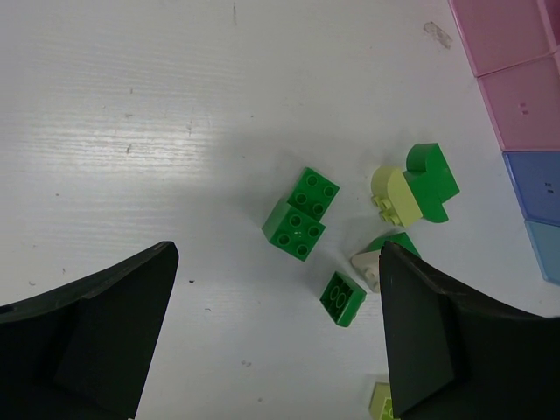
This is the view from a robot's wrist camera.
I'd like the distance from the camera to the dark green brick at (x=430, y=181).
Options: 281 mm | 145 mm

281 mm

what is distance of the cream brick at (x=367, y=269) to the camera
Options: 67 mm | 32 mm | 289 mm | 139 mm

289 mm

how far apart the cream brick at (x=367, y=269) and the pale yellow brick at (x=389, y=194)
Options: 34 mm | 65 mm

65 mm

